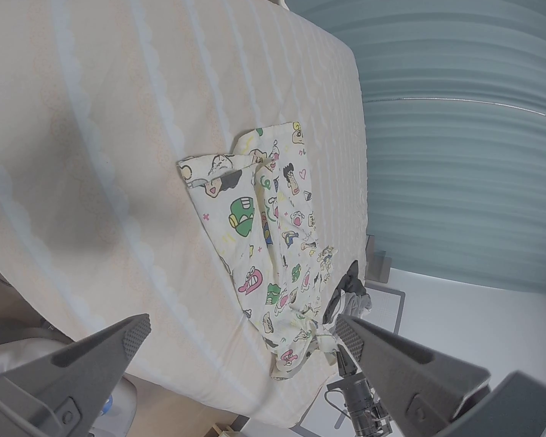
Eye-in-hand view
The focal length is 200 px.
Identify whichever of the spot at (136, 175) and the spot at (392, 185) lies farther from the camera.
[A] the spot at (392, 185) [B] the spot at (136, 175)
Answer:
A
In this picture, how far from the camera is the spot at (336, 198)?
[A] 688 millimeters [B] 1390 millimeters
Answer:
A
Is the spot at (98, 174) more distant from the camera than 50 millimeters?
[A] No [B] Yes
Answer:
B
From this vantage point, how far off is the spot at (417, 236)?
[A] 1658 millimeters [B] 4523 millimeters [C] 2738 millimeters [D] 7469 millimeters
Answer:
A
Estimate the camera's range to the spot at (386, 182).
[A] 1065 millimeters [B] 1542 millimeters
Answer:
B
